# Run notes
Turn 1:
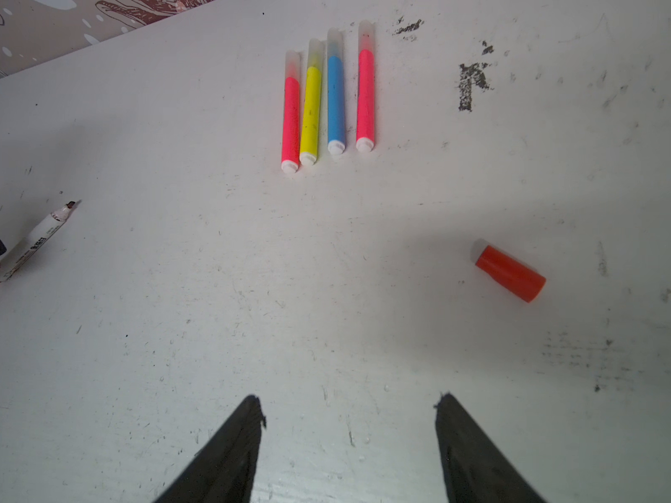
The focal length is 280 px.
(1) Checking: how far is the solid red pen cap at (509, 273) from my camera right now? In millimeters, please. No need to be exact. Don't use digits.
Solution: One hundred seventy-one millimetres.
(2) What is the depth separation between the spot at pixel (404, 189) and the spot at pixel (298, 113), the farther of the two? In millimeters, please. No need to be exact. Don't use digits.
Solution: Fifty millimetres.
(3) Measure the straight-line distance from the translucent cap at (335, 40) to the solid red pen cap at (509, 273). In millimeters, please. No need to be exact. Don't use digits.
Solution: Two hundred seventy-two millimetres.
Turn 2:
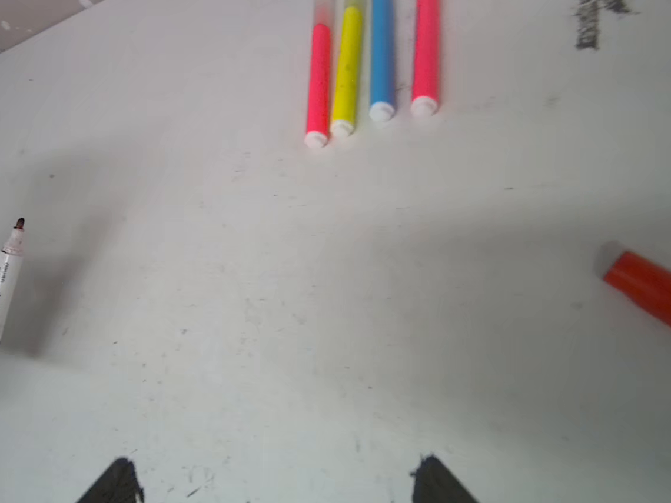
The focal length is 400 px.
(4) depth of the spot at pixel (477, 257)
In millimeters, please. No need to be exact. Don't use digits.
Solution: Two hundred twenty-one millimetres.
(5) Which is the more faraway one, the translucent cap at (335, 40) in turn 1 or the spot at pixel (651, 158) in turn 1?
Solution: The translucent cap at (335, 40) in turn 1.
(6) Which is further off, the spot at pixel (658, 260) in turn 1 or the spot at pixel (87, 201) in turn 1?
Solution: The spot at pixel (87, 201) in turn 1.
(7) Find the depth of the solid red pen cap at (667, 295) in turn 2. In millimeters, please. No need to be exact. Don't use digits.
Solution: One hundred seventy-nine millimetres.
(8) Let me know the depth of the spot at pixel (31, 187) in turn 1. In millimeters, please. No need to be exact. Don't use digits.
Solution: Four hundred eleven millimetres.
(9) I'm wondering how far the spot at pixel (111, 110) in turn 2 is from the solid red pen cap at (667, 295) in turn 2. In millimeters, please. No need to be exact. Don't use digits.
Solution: Four hundred sixty-eight millimetres.
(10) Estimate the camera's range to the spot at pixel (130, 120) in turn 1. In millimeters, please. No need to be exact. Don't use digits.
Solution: Three hundred seventy-nine millimetres.
